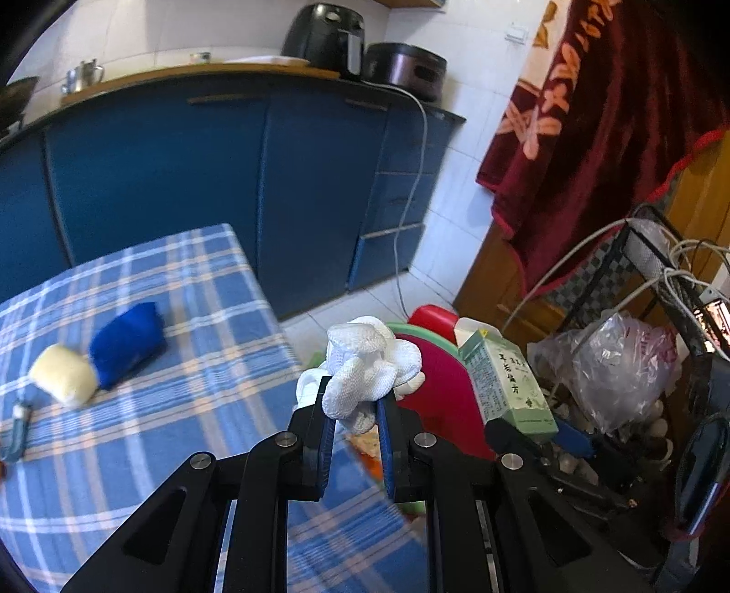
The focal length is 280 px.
distance camera pixel (291, 314)
=> Around 100.1 centimetres
Has pixel (385, 373) got more than 5 centimetres of space between it and the camera?
=> Yes
Checking: how far is pixel (256, 181) from my camera right now?
=> Around 56.3 centimetres
